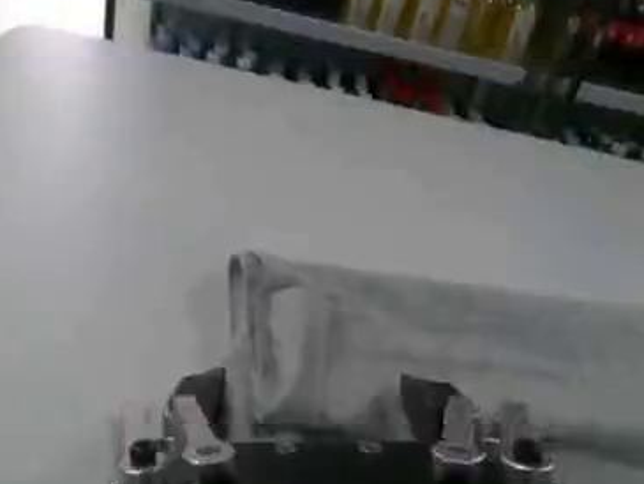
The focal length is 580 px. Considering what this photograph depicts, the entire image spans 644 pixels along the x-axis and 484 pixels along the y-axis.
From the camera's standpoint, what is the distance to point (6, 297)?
0.782 feet

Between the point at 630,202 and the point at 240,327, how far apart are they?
0.429 metres

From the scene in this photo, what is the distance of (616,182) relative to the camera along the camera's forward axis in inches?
22.82

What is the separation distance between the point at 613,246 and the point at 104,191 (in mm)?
360

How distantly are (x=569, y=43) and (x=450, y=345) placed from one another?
1.161m

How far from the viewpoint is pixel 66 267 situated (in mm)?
265

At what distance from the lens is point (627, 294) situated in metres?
0.384

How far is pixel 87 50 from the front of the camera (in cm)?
53.5

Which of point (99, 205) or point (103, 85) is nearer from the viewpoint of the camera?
point (99, 205)

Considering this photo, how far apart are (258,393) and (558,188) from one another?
0.397 m

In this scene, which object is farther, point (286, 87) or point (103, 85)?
point (286, 87)

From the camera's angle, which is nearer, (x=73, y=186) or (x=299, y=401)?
(x=299, y=401)

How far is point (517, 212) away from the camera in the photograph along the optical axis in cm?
45.5

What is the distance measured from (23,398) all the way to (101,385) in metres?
0.027

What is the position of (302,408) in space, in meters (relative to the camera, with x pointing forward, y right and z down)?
(0.215, -0.007, 0.062)

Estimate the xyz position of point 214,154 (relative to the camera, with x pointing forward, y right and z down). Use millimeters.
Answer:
(409, -77, -62)

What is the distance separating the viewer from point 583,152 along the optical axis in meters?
0.640

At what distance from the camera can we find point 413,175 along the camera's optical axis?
0.466m

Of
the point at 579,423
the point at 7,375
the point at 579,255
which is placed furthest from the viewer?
the point at 579,255

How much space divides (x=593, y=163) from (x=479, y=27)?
0.812 m

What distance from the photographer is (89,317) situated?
241 millimetres

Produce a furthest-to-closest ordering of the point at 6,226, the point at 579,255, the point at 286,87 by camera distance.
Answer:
the point at 286,87 > the point at 579,255 > the point at 6,226

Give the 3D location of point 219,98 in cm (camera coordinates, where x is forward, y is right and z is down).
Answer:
(51.0, -9.1, -12.7)
